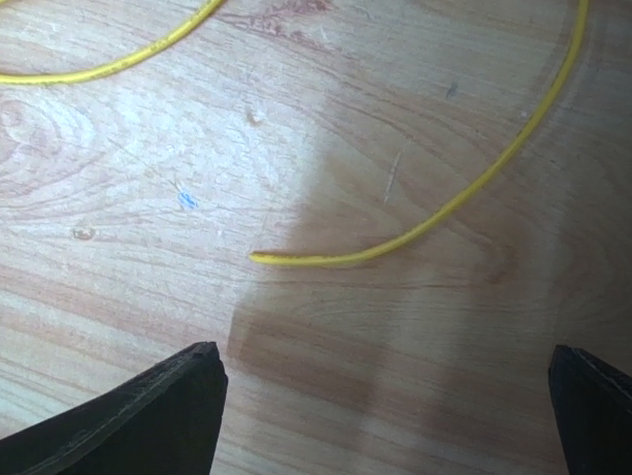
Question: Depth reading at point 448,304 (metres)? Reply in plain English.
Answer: 0.147 meters or so.

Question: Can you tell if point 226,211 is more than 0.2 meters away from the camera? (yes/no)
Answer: No.

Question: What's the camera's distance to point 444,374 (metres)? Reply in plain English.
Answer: I'd say 0.151 meters.

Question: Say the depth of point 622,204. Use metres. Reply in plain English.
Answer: 0.133 meters or so.

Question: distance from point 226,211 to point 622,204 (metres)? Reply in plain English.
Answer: Looks like 0.086 meters.

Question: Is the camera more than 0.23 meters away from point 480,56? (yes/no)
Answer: No.

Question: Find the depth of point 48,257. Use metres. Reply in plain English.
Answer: Roughly 0.166 meters.

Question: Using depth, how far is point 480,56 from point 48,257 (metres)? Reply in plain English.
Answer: My estimate is 0.109 meters.

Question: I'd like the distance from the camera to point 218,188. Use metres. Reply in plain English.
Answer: Maybe 0.152 meters.

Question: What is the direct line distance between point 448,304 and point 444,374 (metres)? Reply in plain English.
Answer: That's roughly 0.017 meters.

